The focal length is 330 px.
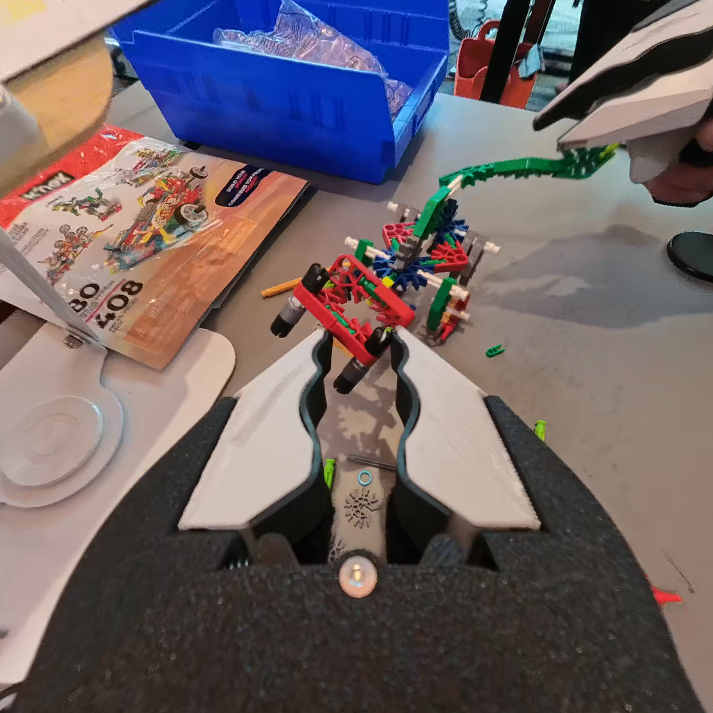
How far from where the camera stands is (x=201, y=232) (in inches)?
12.33

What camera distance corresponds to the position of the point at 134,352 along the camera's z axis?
0.850ft

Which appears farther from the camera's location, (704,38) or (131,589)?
(704,38)

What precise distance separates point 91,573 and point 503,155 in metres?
0.48

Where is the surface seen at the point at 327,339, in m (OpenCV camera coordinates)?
(-0.011, -0.006, 0.125)

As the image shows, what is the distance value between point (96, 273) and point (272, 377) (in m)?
0.30

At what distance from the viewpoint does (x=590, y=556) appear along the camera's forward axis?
55 millimetres

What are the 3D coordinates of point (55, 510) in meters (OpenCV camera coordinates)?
(-0.191, 0.098, 0.212)

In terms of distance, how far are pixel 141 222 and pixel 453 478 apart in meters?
0.39

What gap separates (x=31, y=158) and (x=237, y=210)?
0.20 meters

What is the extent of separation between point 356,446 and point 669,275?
322 mm

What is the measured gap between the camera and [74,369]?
257mm

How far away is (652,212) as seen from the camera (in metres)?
0.33

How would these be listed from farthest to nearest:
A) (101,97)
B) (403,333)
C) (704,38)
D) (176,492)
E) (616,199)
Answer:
(616,199), (704,38), (101,97), (403,333), (176,492)

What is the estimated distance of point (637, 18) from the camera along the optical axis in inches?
42.22

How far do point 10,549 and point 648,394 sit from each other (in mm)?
439

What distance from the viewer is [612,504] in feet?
0.67

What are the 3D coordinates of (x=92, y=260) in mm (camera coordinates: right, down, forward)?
(-243, -88, 314)

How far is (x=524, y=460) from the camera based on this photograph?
7.3 centimetres

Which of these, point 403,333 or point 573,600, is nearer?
point 573,600

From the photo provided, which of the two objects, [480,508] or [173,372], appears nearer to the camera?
[480,508]

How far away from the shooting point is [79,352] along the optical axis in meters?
0.27

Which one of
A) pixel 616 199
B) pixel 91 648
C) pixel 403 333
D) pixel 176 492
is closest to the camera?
pixel 91 648
